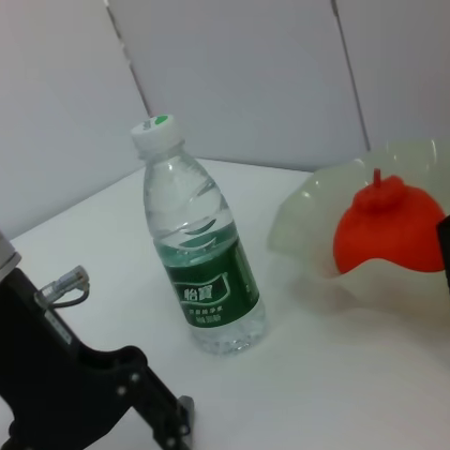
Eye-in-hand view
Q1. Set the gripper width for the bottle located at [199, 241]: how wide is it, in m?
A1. 0.058 metres.

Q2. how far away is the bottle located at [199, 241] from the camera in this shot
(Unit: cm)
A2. 43.9 centimetres.

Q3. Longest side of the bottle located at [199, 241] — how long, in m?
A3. 0.179 metres.

